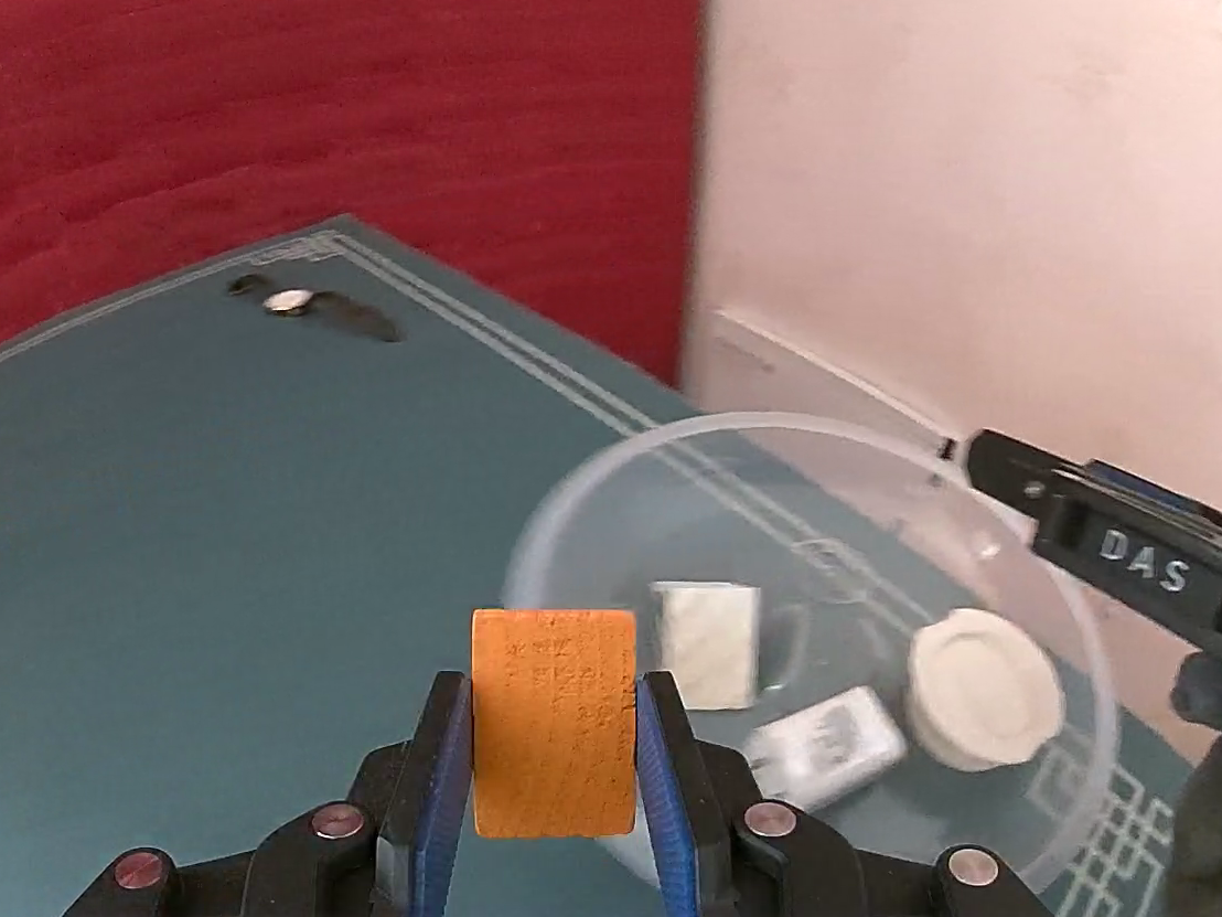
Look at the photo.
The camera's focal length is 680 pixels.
measured depth of the white charger: 182 millimeters
width of the white block at pixel (707, 661) in scene: 34 millimeters
which nearer the white round lid or the orange block at pixel (555, 722): the orange block
the white block at pixel (707, 661) observed depth: 214 millimeters
